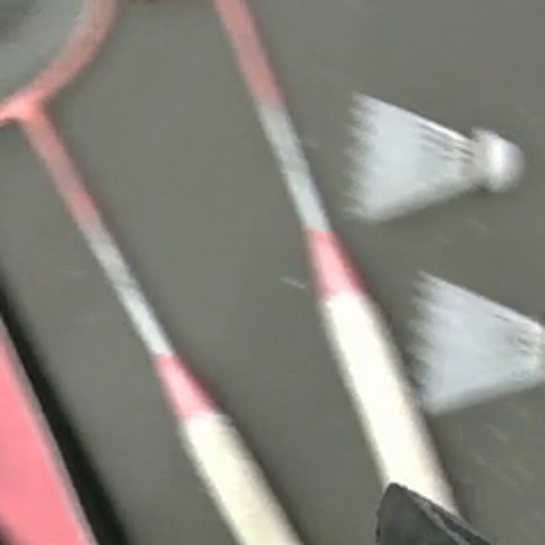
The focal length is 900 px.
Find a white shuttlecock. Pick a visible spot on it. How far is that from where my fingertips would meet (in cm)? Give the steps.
Where the fingertips would meet: at (146, 507), depth ≈ 14.9 cm
White shuttlecock: at (415, 161), depth ≈ 45.3 cm
Forward = object depth - fingertip depth = 45.3 - 14.9 = 30.4 cm
Right of the fingertips ≈ 12.8 cm
Down from the fingertips ≈ -13.4 cm
Total distance = √(forward² + right² + down²) = √(30.4² + 12.8² + (-13.4)²) = 35.6 cm
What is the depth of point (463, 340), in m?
0.435
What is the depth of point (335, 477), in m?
0.456
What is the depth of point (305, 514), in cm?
45.6
